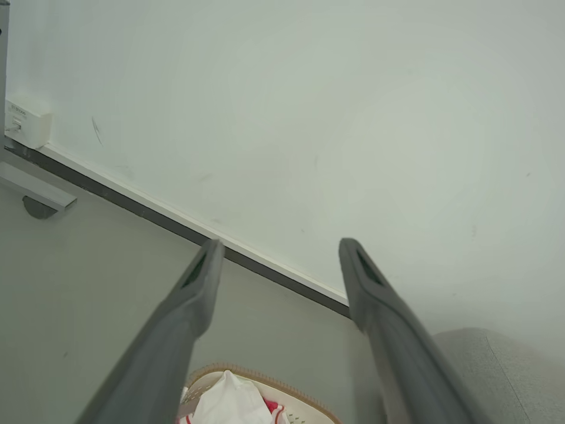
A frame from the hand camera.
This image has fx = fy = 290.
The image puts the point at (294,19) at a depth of 52.3 centimetres.
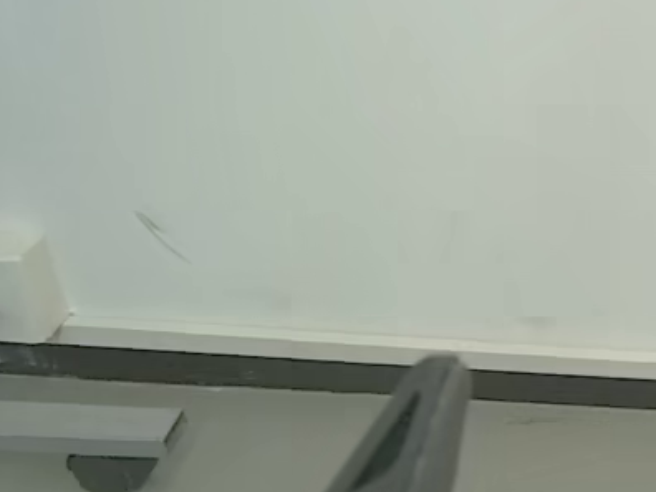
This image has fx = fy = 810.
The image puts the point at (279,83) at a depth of 70.6 centimetres.
